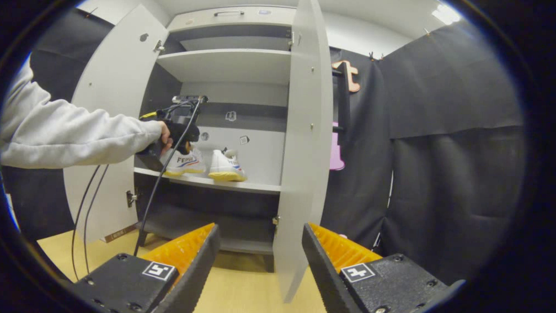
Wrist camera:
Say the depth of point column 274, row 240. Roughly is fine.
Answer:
approx. 43 cm
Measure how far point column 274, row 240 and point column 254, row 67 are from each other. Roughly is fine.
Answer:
approx. 65 cm
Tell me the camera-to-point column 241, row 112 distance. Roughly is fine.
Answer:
approx. 76 cm
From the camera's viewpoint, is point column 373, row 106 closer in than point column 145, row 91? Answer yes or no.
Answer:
no
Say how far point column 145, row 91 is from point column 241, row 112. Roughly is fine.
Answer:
approx. 44 cm
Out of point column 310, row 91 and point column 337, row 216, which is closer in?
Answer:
point column 310, row 91
